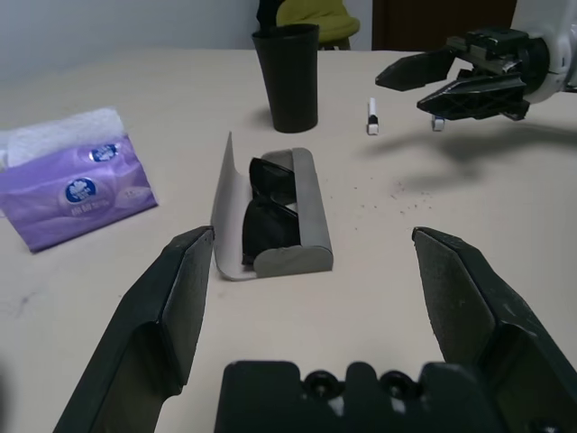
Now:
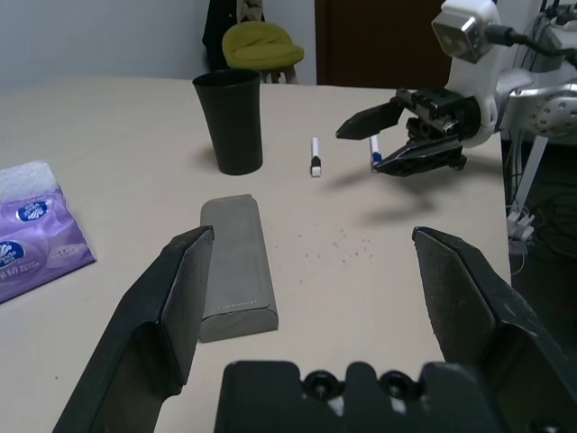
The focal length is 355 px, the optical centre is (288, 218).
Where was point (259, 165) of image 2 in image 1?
[314, 123]
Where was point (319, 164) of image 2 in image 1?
[376, 122]
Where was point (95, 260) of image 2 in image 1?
[157, 204]
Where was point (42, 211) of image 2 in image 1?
[112, 153]
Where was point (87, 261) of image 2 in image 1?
[150, 204]
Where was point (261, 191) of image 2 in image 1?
[316, 146]
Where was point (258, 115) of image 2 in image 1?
[315, 70]
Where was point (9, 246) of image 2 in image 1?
[84, 183]
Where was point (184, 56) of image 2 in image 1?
[238, 32]
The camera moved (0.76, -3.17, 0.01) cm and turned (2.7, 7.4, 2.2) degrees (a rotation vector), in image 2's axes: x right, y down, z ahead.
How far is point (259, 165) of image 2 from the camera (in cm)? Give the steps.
Match in image 1: (314, 123)
Lens distortion: small
With the camera's turn undone = (314, 123) rotated by (-2.7, -7.4, -2.2) degrees = (265, 141)
Shift in y = 141 - 165 = -24 px
Pixels from centre = 141 - 218 = -77 px
Depth = (focal length * move down - pixels from centre * move ahead) / shift = (355 * (-3.17) - (-77) * 0.01) / (-24) = (-1125.35 - (-0.77)) / (-24) = -1124.58 / (-24) = 46.9 cm
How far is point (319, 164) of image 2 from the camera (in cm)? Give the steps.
Match in image 1: (376, 122)
Lens distortion: small
With the camera's turn undone = (376, 122) rotated by (-2.7, -7.4, -2.2) degrees = (325, 139)
Shift in y = 139 - 164 = -25 px
Pixels from centre = 139 - 218 = -79 px
Depth = (focal length * move down - pixels from centre * move ahead) / shift = (355 * (-3.17) - (-79) * 0.01) / (-25) = (-1125.35 - (-0.79)) / (-25) = -1124.56 / (-25) = 45.0 cm
